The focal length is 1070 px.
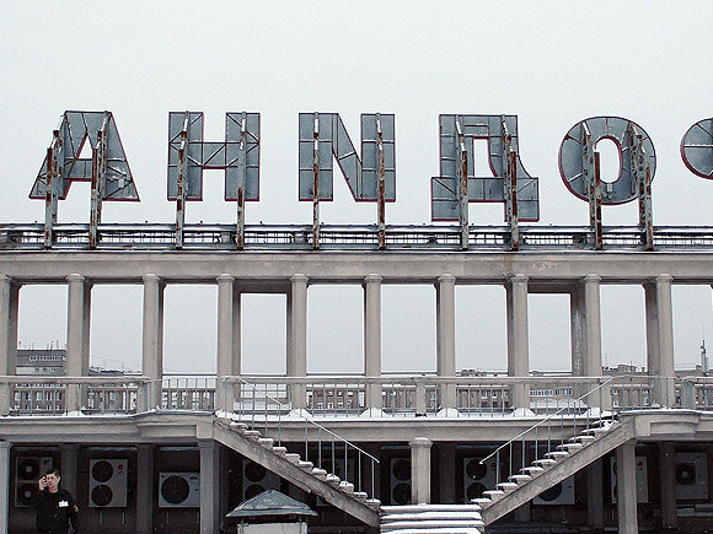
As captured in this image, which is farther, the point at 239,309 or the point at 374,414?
the point at 239,309

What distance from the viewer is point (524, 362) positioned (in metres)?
32.9

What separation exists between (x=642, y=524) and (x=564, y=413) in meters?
8.44

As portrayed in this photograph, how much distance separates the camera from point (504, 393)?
30.7 metres

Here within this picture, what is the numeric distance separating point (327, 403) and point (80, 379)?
22.0ft

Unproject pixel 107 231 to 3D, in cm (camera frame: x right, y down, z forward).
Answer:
(-776, -110, 3371)

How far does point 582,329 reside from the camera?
3425cm

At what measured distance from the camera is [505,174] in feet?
116

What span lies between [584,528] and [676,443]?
4149 mm

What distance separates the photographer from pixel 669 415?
27.0 meters

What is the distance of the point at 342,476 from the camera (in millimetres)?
34287

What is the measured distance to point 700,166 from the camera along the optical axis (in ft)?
117

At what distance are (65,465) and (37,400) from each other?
273 cm

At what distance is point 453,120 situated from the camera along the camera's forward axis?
119ft

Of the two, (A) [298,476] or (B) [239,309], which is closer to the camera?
(A) [298,476]

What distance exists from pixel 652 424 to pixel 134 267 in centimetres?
1608

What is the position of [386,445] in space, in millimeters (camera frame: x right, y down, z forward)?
(999, 5889, 35074)

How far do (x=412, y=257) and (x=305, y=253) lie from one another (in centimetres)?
328

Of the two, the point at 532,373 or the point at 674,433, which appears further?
the point at 532,373

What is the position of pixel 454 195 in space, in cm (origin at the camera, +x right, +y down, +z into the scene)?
(320, -232, 3496)

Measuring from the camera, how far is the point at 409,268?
1292 inches
